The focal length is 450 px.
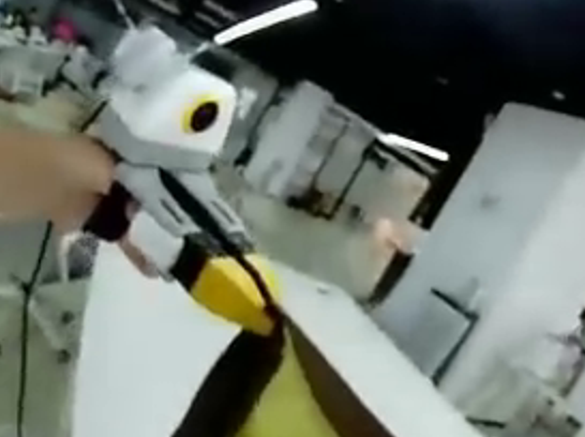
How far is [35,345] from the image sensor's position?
1.87 meters

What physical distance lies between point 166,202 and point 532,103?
4.00m

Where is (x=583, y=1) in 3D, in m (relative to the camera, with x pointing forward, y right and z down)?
(2.068, 1.589, -1.369)

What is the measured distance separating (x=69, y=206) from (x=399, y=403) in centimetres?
121.4

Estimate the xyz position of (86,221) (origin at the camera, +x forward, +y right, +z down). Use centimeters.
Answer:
(29.4, -14.4, -0.2)

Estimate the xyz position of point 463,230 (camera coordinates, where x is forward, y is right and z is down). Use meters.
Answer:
(3.409, 1.342, 0.082)

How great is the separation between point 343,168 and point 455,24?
3.68m

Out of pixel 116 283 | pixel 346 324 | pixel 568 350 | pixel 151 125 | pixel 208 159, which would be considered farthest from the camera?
pixel 568 350

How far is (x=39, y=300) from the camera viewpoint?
1.66 meters

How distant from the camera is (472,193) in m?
3.50

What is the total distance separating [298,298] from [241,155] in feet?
17.76

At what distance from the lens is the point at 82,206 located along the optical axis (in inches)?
11.28

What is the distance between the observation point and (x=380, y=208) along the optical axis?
22.461ft

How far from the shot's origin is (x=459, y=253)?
333.6 centimetres

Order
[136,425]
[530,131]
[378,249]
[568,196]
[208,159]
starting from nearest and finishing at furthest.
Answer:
1. [208,159]
2. [136,425]
3. [568,196]
4. [530,131]
5. [378,249]

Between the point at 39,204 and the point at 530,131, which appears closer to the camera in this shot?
the point at 39,204

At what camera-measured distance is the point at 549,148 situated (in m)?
3.01

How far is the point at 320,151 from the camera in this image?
674.9cm

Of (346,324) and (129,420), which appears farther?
(346,324)

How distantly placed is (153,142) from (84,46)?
8569 mm

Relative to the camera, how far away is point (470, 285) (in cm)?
309.9

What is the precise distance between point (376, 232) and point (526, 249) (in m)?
3.84

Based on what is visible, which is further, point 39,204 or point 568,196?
point 568,196
